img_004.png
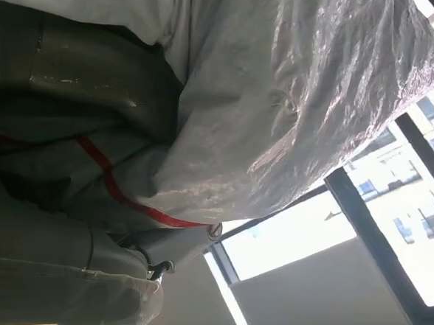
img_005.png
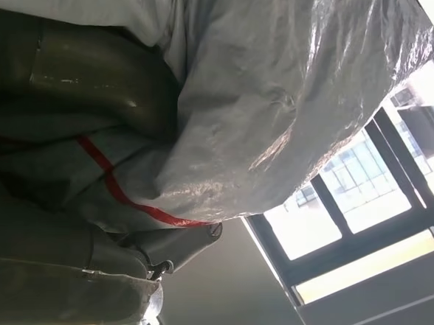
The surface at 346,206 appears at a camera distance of 2.81 m.
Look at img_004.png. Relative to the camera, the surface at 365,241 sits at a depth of 2.59 m.
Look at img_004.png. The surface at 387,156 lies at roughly 2.56 m from the camera.
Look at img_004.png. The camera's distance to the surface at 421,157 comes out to 2.48 m.
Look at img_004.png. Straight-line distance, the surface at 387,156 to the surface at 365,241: 0.69 m.
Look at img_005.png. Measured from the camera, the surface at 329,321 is 2.73 m away.
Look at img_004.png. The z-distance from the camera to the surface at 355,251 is 2.62 m.
